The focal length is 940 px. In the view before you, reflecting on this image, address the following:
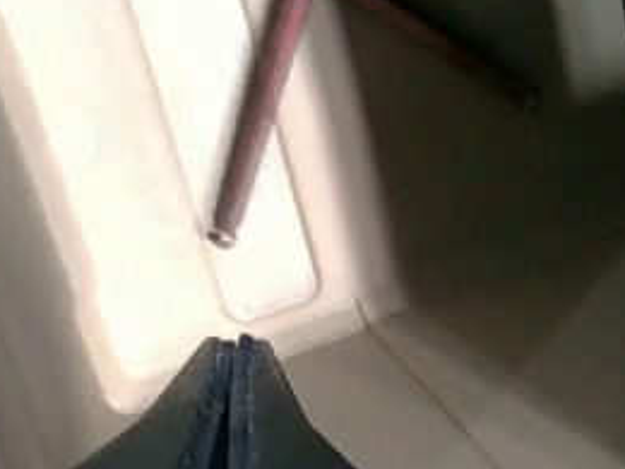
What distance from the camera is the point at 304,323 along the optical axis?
1.155ft

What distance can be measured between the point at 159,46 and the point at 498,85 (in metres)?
0.122

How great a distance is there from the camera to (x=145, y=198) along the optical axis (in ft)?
1.062

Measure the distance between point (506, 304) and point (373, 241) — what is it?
5.3 centimetres

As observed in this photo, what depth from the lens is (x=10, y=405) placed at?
0.166 m

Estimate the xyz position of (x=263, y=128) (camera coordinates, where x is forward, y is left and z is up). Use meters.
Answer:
(0.326, 0.017, 0.036)

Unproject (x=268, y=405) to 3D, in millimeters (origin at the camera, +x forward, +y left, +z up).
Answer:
(112, 5, -20)

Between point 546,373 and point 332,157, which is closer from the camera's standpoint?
point 546,373

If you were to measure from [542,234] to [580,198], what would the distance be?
0.069 feet

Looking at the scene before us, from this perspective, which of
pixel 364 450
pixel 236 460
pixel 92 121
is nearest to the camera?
pixel 236 460

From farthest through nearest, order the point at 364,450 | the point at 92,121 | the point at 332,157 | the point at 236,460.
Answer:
1. the point at 332,157
2. the point at 92,121
3. the point at 364,450
4. the point at 236,460

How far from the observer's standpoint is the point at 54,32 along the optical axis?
0.986 ft

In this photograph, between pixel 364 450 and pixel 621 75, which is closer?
pixel 364 450

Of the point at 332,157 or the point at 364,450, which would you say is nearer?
the point at 364,450

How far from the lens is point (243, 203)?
0.332 metres

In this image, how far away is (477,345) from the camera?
1.039 ft

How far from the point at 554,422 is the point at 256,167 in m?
0.132

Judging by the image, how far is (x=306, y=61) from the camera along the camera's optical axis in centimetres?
32.8

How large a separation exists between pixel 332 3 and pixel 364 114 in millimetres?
40

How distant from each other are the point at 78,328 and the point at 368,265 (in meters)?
0.109

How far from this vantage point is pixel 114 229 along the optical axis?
12.72 inches

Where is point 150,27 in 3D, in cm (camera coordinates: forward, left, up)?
(31.0, 5.4, 6.8)

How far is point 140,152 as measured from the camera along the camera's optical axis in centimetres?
31.9
